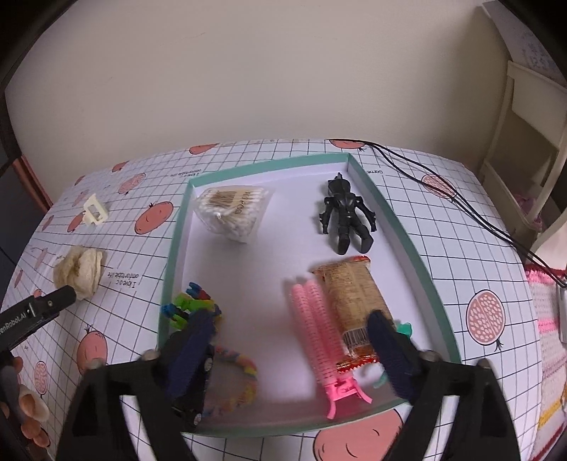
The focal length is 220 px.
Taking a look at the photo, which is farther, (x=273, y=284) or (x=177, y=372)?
(x=273, y=284)

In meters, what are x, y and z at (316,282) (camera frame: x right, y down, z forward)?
(0.023, 0.025, 0.169)

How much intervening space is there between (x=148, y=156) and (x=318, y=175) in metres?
0.426

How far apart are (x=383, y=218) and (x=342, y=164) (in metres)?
0.114

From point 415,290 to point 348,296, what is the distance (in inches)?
3.08

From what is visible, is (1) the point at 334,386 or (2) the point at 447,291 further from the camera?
(2) the point at 447,291

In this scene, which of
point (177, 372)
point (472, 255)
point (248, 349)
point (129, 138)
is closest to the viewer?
point (177, 372)

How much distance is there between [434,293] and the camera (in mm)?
146

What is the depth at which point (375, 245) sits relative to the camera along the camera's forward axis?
0.696 feet

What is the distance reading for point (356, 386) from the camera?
0.382ft

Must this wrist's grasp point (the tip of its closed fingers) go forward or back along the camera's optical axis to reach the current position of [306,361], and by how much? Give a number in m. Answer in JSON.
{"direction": "forward", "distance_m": 0.024}

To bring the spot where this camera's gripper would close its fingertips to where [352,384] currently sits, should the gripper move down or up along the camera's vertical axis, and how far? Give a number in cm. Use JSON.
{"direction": "down", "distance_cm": 5.1}

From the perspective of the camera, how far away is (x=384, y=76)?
273mm

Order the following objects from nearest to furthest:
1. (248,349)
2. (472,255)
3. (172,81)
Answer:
(248,349) < (472,255) < (172,81)

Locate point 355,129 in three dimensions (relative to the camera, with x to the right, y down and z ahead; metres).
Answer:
(0.135, -0.239, 0.368)

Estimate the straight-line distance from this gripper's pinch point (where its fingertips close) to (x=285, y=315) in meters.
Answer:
0.052

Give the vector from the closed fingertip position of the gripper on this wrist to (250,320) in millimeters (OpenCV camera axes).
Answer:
(-33, 23, 48)

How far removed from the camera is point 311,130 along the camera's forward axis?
38.5 cm

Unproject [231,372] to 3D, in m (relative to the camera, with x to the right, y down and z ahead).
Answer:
(-0.044, 0.097, 0.151)

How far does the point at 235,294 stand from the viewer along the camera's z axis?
0.192 metres

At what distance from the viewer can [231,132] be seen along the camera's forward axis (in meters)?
0.402

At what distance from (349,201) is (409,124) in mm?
294

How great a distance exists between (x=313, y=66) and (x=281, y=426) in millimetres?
489

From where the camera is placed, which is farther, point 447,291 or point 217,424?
point 447,291

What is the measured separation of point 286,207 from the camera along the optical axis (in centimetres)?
25.4

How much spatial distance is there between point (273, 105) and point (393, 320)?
0.408 metres

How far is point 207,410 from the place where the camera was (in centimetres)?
11.9
